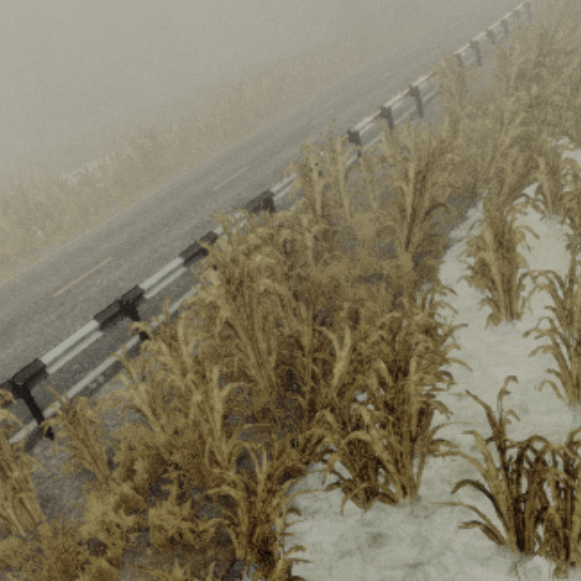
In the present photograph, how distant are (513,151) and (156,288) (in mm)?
6102

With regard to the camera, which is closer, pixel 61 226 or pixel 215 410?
pixel 215 410

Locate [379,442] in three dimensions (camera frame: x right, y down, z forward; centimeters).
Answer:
(72, 128, 492)

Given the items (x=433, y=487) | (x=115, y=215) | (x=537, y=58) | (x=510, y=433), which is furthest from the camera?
(x=115, y=215)

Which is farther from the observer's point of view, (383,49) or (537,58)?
(383,49)

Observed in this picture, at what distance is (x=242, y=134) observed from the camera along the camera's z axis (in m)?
24.1

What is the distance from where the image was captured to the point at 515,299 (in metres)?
7.08

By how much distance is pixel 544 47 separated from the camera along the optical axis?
44.8 feet

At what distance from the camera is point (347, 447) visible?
194 inches

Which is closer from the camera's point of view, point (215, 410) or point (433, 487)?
point (215, 410)

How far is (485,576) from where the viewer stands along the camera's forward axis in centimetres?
477

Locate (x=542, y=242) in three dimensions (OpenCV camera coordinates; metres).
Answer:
(4.02, -0.78, 9.95)

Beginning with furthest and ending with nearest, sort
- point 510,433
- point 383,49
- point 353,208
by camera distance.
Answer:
1. point 383,49
2. point 353,208
3. point 510,433

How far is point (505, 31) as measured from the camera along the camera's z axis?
24.3 m

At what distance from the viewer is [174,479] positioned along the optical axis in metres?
5.35

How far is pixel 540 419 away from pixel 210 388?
3.44m

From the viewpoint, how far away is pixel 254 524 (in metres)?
4.64

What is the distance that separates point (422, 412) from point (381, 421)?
0.78m

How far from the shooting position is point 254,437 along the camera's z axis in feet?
20.3

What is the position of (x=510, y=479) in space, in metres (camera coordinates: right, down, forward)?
(1.51, 1.34, 4.23)
